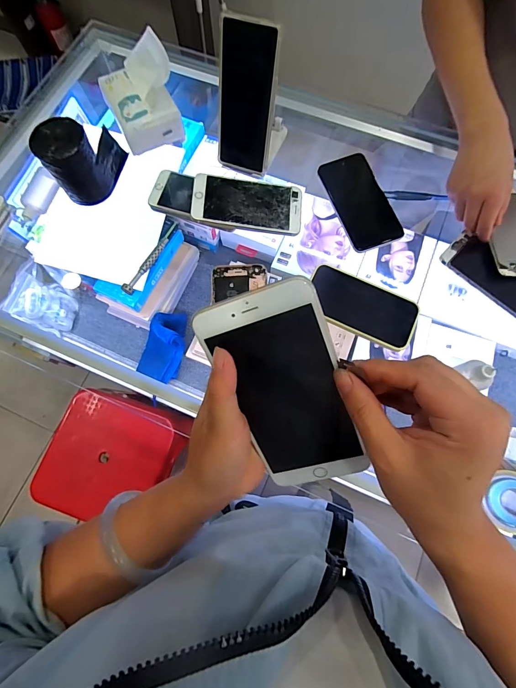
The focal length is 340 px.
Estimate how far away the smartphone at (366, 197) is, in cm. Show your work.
Edge pixels: (338, 159), (382, 245)
Physical size parallel to the image plane: about 14.2 cm
Apparent size = sqrt((382 - 338)^2 + (245 - 159)^2) = 97 px
Depth = focal length * physical size / apparent size = 340 * 14.2 / 97 = 49.8 cm
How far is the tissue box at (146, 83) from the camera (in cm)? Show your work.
Edge pixels: (147, 27), (181, 142)
Physical size parallel to the image plane: about 18.1 cm
Apparent size = sqrt((181 - 147)^2 + (142 - 27)^2) = 120 px
Depth = focal length * physical size / apparent size = 340 * 18.1 / 120 = 51.3 cm
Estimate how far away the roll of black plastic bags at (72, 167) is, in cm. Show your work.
Edge pixels: (46, 119), (110, 195)
Physical size parallel to the image plane: about 14.1 cm
Apparent size = sqrt((110 - 46)^2 + (195 - 119)^2) = 99 px
Depth = focal length * physical size / apparent size = 340 * 14.1 / 99 = 48.4 cm
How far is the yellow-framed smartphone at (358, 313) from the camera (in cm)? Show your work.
Edge pixels: (311, 280), (415, 325)
Physical size parallel to the image plane: about 15.1 cm
Apparent size = sqrt((415 - 311)^2 + (325 - 280)^2) = 113 px
Depth = focal length * physical size / apparent size = 340 * 15.1 / 113 = 45.4 cm
